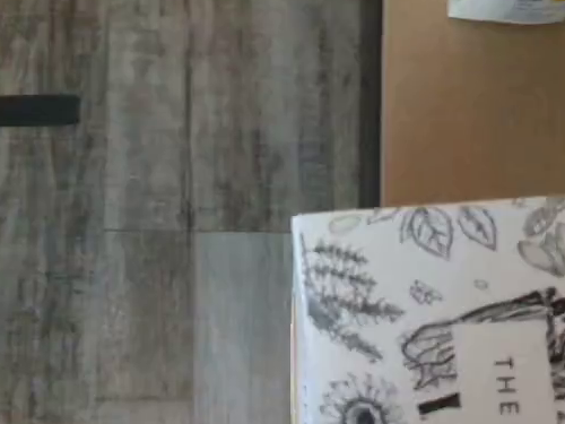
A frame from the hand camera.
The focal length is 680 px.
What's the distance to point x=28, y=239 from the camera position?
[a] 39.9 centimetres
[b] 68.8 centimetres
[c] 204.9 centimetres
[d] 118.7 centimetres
[a] 39.9 centimetres
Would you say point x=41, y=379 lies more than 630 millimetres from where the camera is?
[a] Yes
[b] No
[b] No
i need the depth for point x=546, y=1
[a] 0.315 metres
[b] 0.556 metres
[a] 0.315 metres
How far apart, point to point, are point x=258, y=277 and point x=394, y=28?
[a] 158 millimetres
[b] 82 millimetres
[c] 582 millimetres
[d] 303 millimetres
[a] 158 millimetres
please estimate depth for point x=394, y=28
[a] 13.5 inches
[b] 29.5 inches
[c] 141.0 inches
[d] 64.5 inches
[a] 13.5 inches
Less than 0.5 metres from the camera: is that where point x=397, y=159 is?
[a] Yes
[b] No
[a] Yes
